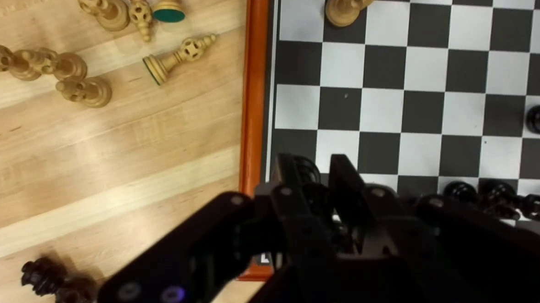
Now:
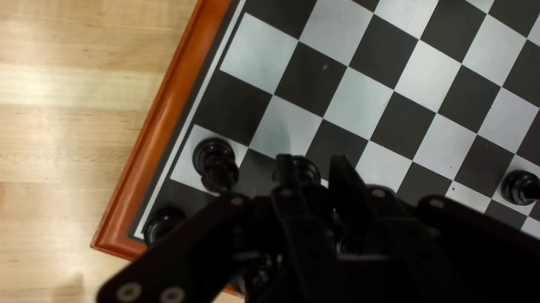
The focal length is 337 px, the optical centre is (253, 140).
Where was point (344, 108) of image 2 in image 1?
[372, 118]
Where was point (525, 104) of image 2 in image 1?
[516, 55]
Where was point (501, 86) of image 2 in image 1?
[488, 50]
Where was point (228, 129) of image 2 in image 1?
hidden
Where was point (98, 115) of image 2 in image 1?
[207, 189]
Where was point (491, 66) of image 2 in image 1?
[473, 40]
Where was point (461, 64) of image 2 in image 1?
[448, 49]
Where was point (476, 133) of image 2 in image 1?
[484, 93]
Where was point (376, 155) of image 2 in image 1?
[410, 141]
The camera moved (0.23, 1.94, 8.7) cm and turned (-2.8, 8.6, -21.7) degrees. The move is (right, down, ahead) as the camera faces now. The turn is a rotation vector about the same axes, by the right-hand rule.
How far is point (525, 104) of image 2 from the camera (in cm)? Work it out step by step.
In image 1: (516, 55)
Lens distortion: small
Without the rotation = (516, 55) rotated by (2.8, -8.6, 21.7) degrees = (459, 132)
Disparity in x = 459 - 525 = -66 px
Pixels from centre = 459 - 253 = 206 px
Depth = (focal length * move right - pixels from centre * move ahead) / disparity = (337 * 0.23 - 206 * 8.7) / (-66) = (77.51 - 1792.2) / (-66) = -1714.69 / (-66) = 26.0 cm
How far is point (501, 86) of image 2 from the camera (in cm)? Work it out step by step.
In image 1: (488, 50)
Lens distortion: small
Without the rotation = (488, 50) rotated by (2.8, -8.6, 21.7) degrees = (439, 119)
Disparity in x = 439 - 501 = -62 px
Pixels from centre = 439 - 253 = 186 px
Depth = (focal length * move right - pixels from centre * move ahead) / disparity = (337 * 0.23 - 186 * 8.7) / (-62) = (77.51 - 1618.2) / (-62) = -1540.69 / (-62) = 24.8 cm
